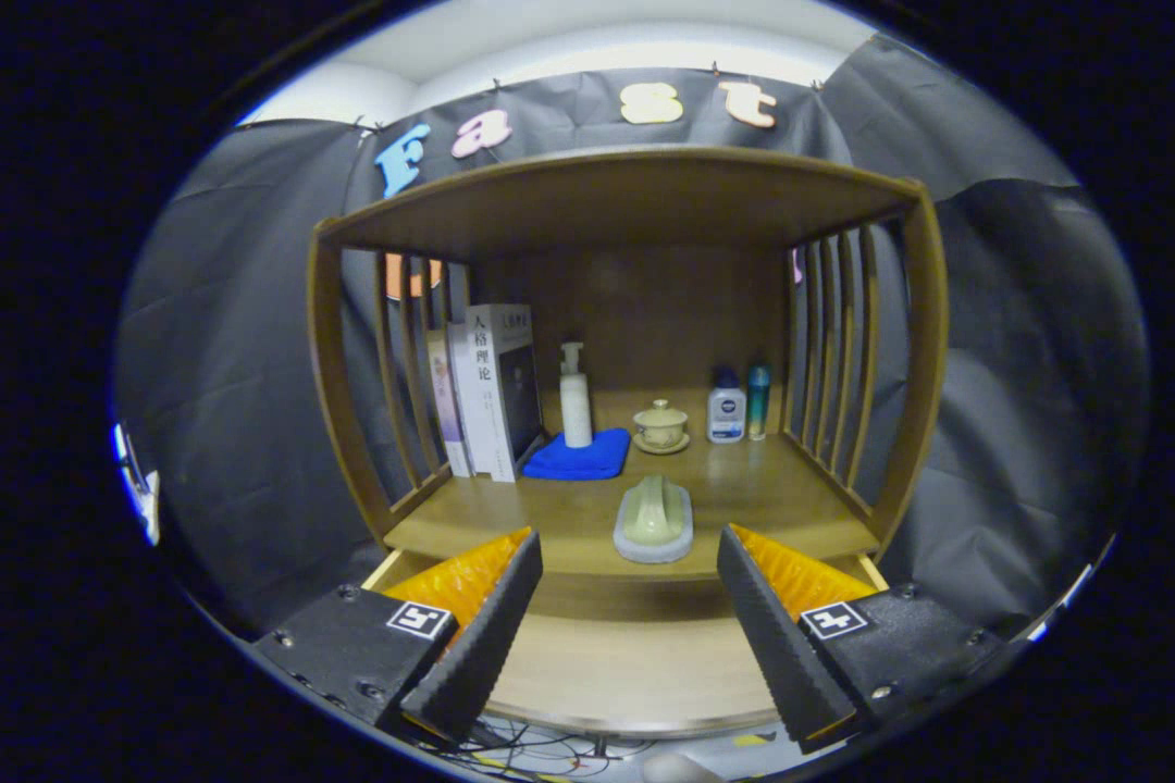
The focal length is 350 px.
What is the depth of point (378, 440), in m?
1.06
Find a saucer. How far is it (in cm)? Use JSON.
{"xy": [639, 442], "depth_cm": 56.5}
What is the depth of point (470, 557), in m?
0.11
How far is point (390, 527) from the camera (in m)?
0.31
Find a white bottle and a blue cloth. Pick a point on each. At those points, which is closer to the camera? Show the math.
White bottle: at (726, 398), depth ≈ 55.5 cm
Blue cloth: at (561, 463), depth ≈ 48.2 cm
Depths: 48.2 < 55.5
Closer: blue cloth
